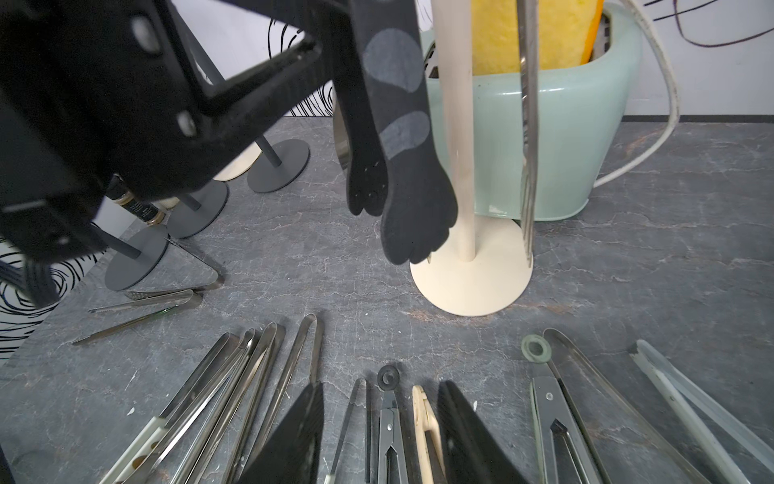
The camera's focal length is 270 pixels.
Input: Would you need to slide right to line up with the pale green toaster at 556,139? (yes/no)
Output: yes
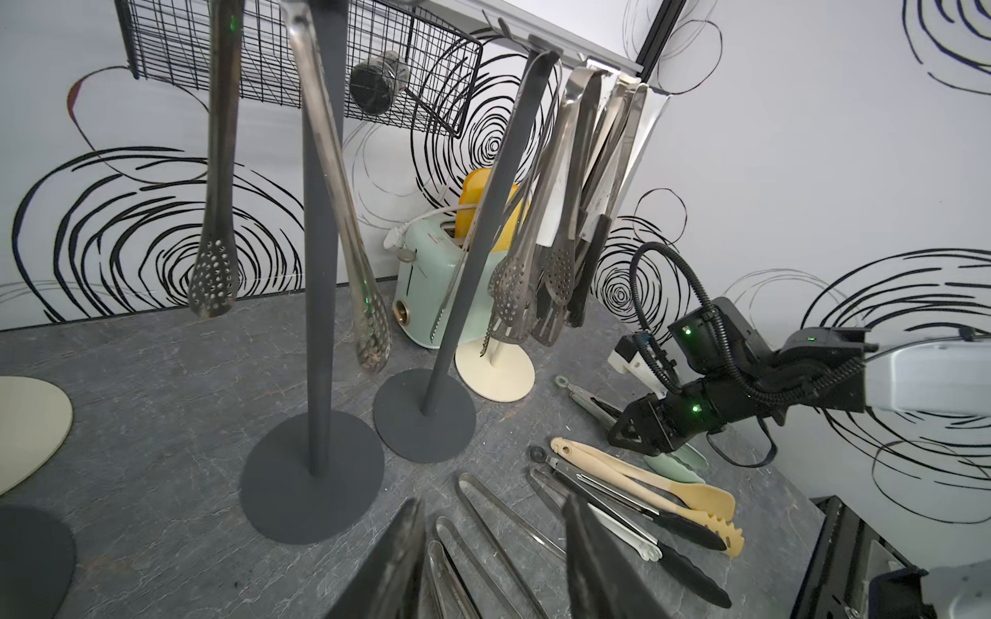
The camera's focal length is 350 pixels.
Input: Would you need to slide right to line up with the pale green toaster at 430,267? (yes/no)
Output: no
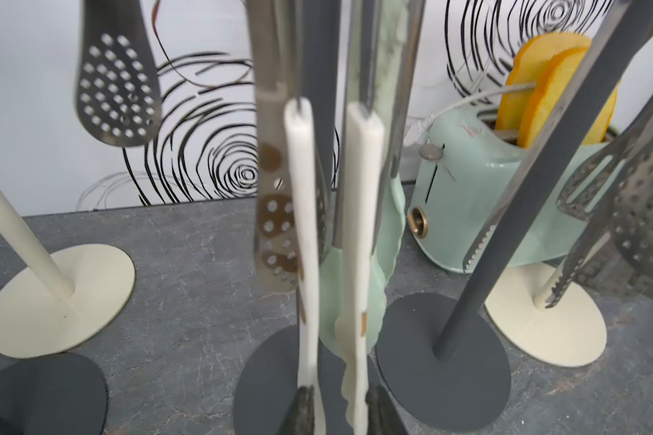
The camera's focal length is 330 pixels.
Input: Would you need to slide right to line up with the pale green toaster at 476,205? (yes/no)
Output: yes
